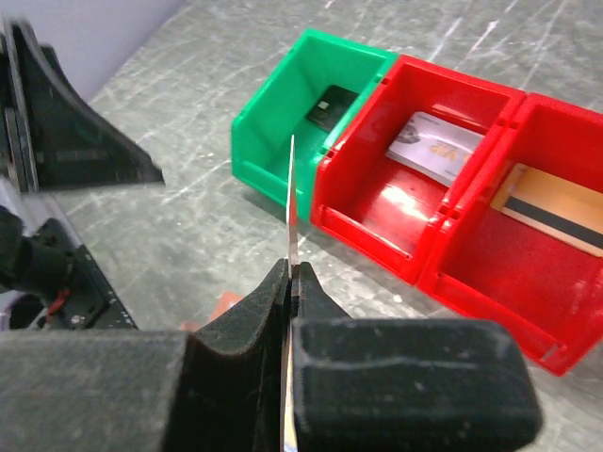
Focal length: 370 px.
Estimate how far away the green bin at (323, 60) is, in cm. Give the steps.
Actual size ≈ 18.3 cm
Edges: (260, 190), (342, 39)
Size in pixels = √((342 − 260)² + (190 − 39)²) = 172 px
Distance = focal length × actual size ÷ size in pixels = 370 × 18.3 ÷ 172 = 39.4 cm
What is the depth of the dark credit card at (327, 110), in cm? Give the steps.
Actual size ≈ 5.6 cm
Edges: (317, 124), (345, 88)
Size in pixels = √((345 − 317)² + (124 − 88)²) = 46 px
Distance = focal length × actual size ÷ size in pixels = 370 × 5.6 ÷ 46 = 45.0 cm
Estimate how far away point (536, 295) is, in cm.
31.0
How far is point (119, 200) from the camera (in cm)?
52.6
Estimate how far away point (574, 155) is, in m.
0.303
